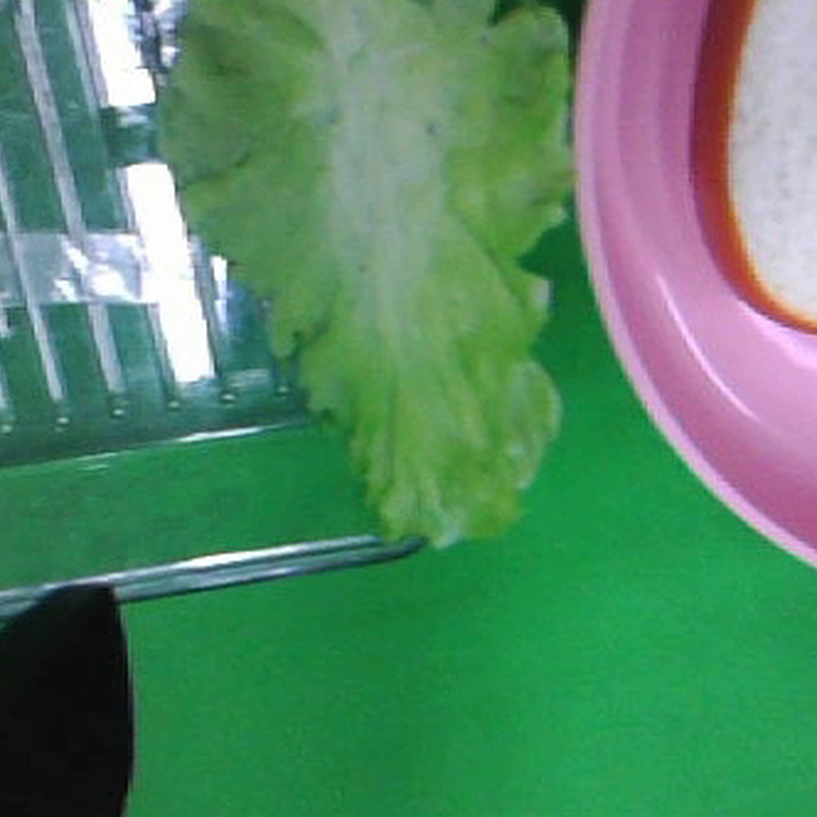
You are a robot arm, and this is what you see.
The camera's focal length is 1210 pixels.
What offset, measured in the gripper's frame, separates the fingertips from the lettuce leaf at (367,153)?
Left: 1.9 cm, up: 3.4 cm, forward: 8.4 cm.
